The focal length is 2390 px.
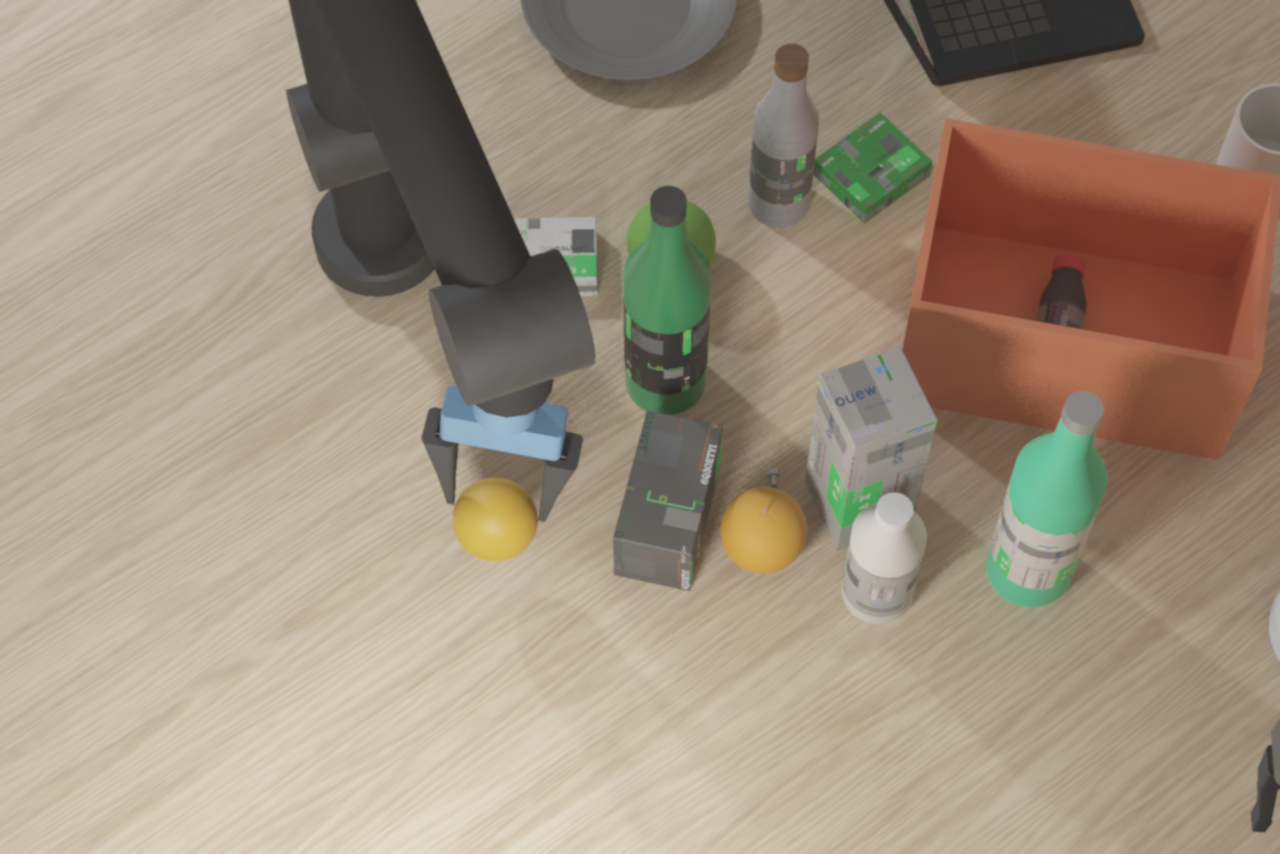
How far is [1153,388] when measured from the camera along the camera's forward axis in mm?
2087

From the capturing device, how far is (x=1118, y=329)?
2.234m

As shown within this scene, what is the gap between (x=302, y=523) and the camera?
214.6 centimetres

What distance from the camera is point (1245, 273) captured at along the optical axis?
2.175 metres

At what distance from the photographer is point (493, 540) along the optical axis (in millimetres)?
2030

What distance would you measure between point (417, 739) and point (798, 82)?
663mm

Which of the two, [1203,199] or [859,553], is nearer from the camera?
[859,553]

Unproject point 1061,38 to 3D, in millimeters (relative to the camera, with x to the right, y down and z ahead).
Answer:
(419, -386, 2379)

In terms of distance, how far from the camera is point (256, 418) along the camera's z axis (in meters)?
2.196

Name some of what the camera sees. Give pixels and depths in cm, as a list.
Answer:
- bottle [1049, 508]: 194.0 cm

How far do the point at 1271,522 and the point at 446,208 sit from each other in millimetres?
826

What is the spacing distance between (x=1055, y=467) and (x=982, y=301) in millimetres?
366

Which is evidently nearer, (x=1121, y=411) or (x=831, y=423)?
(x=831, y=423)

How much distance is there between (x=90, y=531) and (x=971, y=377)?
79.9 centimetres

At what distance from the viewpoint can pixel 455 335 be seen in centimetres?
178.9

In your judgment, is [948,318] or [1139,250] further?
[1139,250]

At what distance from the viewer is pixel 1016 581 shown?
207.0 cm

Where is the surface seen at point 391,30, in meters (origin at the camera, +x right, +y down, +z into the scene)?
(-0.188, -0.300, 1.810)
